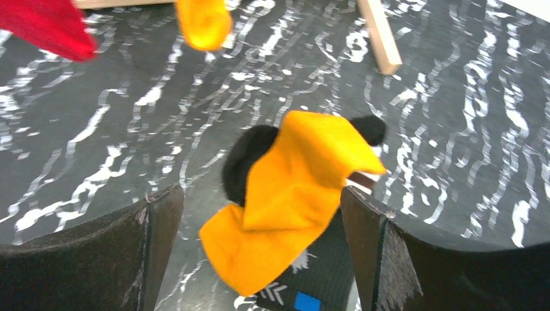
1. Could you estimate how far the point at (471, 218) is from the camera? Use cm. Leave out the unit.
30.6
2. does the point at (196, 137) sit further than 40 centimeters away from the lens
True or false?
false
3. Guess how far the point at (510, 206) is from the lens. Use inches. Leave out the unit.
12.4
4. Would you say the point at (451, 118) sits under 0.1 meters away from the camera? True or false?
false
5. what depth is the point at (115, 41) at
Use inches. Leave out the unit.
12.6
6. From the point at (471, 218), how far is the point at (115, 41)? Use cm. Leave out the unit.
44.6
